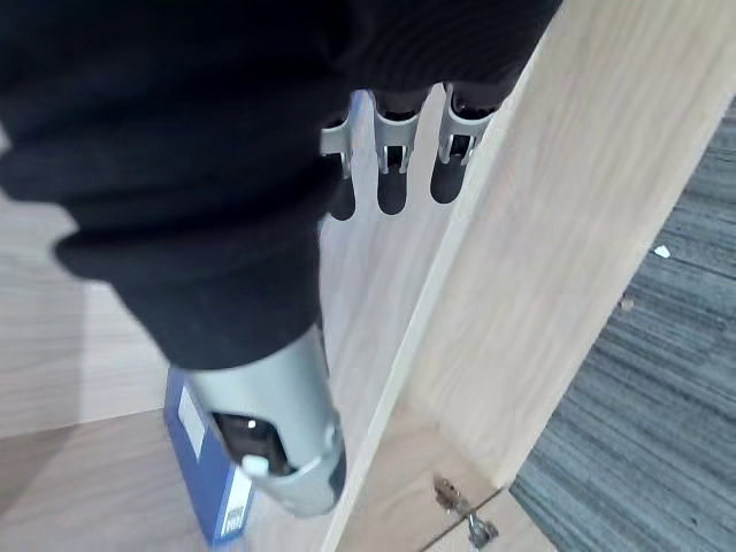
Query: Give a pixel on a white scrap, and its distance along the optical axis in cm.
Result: (658, 248), 46.5 centimetres
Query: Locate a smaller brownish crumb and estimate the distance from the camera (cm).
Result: (623, 304), 49.2 centimetres
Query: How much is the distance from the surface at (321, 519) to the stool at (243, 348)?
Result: I don't see a stool.
